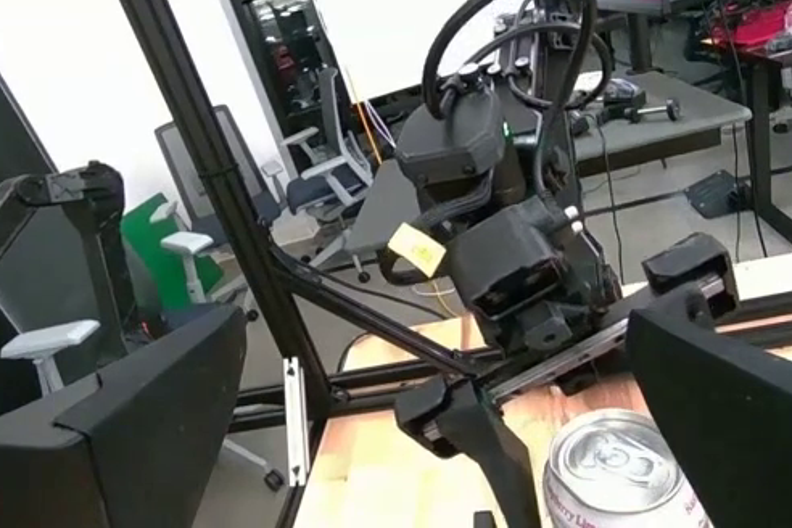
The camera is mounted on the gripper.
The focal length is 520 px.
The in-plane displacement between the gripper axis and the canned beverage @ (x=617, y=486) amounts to 8.1 centimetres right and 12.0 centimetres down.
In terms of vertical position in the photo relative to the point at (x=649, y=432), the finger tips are further up.
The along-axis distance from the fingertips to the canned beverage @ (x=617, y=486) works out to 7.3 centimetres.
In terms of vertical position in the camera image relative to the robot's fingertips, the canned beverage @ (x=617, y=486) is further down.
